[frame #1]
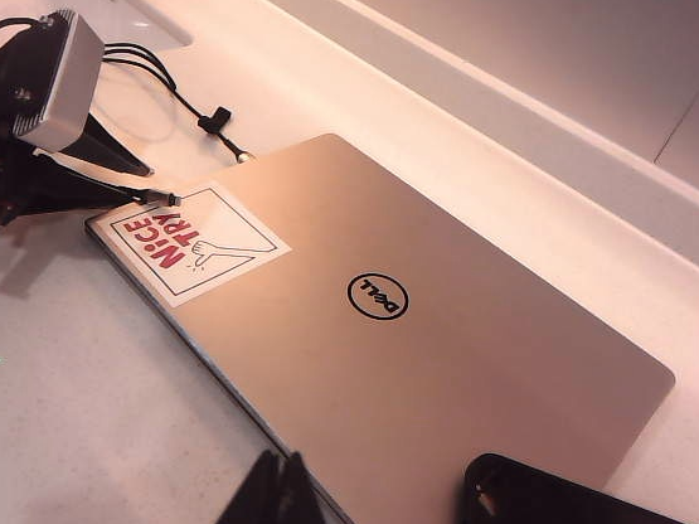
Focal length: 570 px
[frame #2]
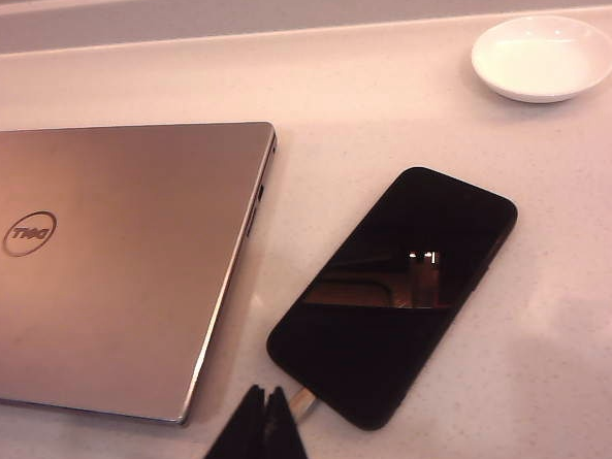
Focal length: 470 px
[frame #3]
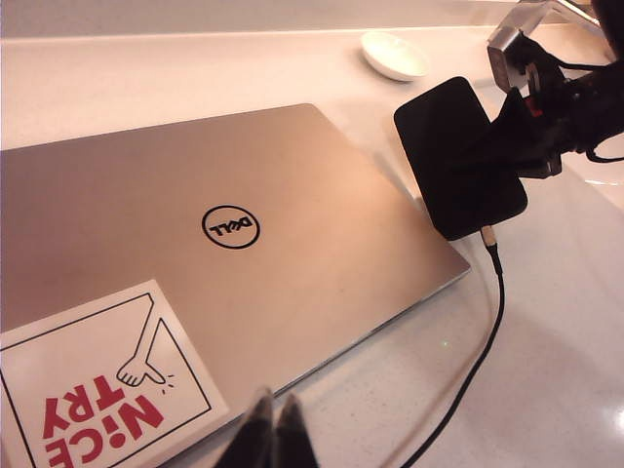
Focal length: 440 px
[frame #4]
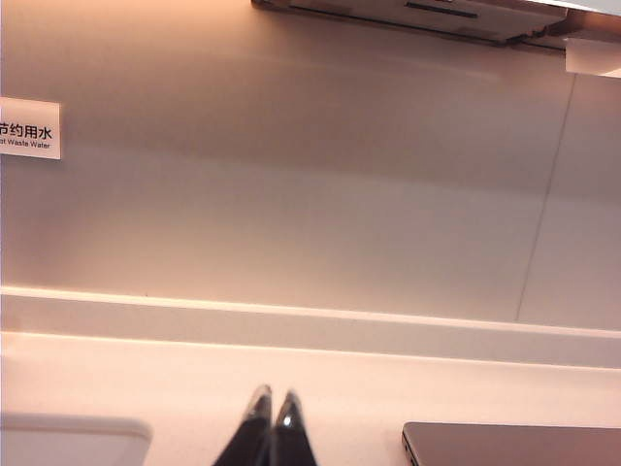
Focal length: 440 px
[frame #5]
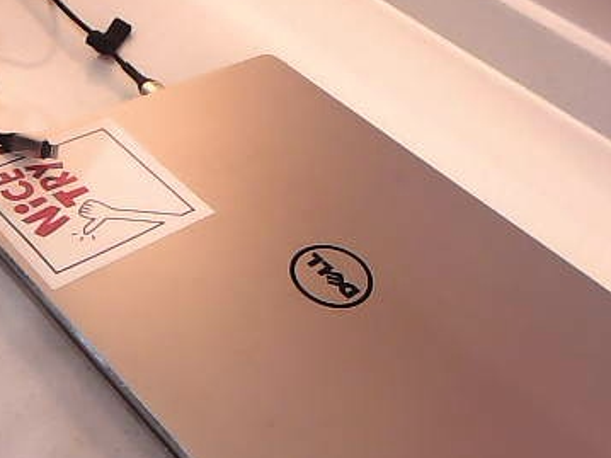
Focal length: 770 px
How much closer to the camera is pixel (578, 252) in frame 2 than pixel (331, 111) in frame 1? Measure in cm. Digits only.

29.6

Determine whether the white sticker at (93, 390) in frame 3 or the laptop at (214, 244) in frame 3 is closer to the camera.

white sticker

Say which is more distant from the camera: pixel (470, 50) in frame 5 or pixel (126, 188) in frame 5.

pixel (470, 50) in frame 5

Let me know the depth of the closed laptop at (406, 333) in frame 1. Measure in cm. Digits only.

34.9

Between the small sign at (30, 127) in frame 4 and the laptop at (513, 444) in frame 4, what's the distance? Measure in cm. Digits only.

58.9

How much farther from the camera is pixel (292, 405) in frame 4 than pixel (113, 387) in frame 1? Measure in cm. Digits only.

14.3

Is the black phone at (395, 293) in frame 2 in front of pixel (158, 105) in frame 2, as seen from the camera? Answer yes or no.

Yes

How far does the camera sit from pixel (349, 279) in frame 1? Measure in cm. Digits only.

37.3

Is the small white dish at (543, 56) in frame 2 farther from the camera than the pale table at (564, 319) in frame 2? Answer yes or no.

Yes

